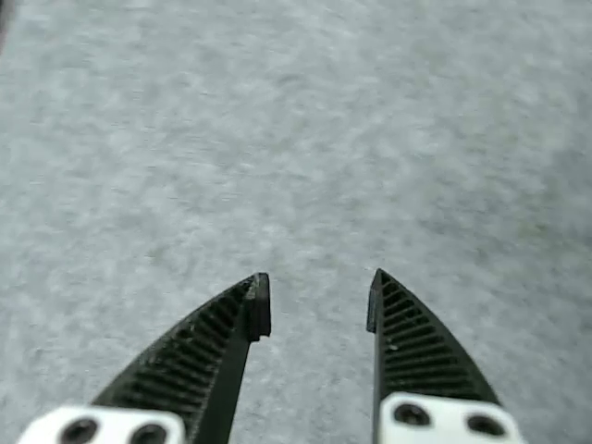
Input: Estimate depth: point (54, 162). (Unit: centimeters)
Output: approximately 29.0 cm
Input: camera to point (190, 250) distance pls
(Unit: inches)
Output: approximately 10.7 in
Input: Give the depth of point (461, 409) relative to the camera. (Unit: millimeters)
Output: approximately 73 mm
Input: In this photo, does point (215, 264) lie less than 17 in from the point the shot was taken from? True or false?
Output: true
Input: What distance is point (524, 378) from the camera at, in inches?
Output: approximately 9.3 in
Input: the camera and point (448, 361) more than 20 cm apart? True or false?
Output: false
